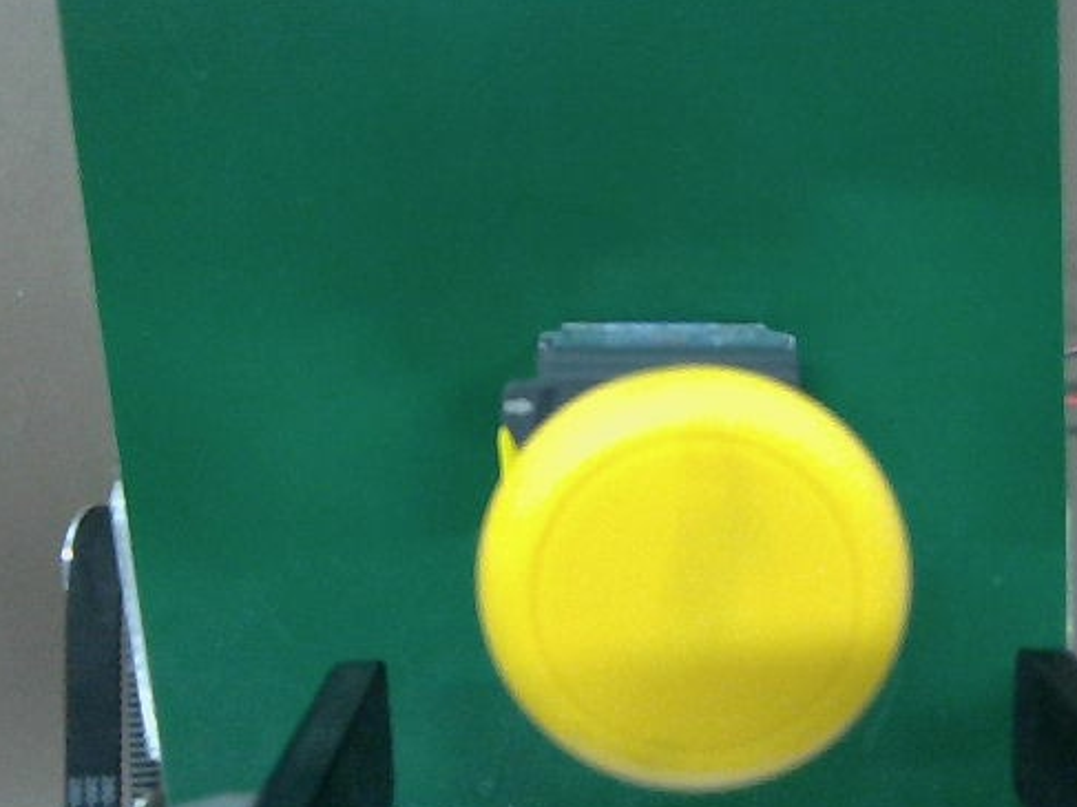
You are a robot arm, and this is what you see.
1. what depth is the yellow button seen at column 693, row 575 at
The depth of the yellow button seen at column 693, row 575 is 13.6 cm.
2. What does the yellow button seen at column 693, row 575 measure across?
In reality, the yellow button seen at column 693, row 575 is 6.0 cm wide.
